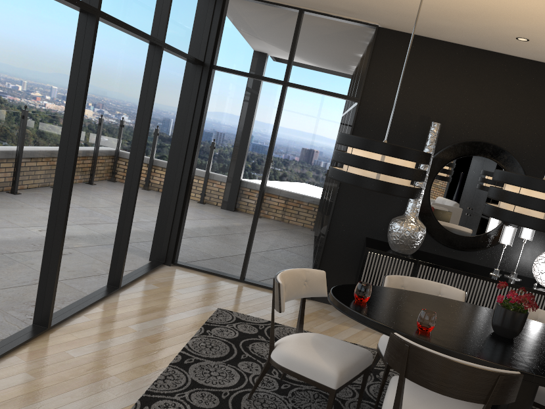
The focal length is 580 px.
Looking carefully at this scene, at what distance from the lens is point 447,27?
16.3ft

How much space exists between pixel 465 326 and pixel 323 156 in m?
2.79

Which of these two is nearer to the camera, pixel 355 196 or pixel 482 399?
pixel 482 399

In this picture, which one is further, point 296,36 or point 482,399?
point 296,36

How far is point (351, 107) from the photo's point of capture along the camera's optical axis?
18.6ft

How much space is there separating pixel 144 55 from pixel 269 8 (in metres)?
1.72

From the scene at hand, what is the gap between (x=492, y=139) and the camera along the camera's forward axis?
5492mm

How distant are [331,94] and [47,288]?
3.17 meters

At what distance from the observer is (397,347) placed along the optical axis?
2.74 m

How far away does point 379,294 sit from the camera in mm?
3566

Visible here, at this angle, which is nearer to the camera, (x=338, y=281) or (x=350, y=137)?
(x=350, y=137)

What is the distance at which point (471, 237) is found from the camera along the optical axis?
5.58 meters

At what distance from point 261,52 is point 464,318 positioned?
3378 millimetres

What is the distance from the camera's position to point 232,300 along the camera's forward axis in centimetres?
530

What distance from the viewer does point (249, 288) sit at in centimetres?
581

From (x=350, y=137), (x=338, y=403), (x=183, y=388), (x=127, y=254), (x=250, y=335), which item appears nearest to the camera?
(x=350, y=137)

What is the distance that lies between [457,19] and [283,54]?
1731mm

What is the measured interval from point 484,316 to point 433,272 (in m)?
1.50

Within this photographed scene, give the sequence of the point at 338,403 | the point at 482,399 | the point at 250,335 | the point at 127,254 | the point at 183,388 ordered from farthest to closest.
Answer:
the point at 127,254, the point at 250,335, the point at 338,403, the point at 183,388, the point at 482,399

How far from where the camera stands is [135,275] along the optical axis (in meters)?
5.31

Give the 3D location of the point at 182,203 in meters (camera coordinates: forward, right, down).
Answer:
(5.87, -0.90, -0.01)

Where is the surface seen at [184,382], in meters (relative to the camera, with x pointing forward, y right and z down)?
(3.47, -0.54, 1.08)

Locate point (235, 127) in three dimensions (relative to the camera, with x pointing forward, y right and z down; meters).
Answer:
(5.84, -0.36, -0.76)
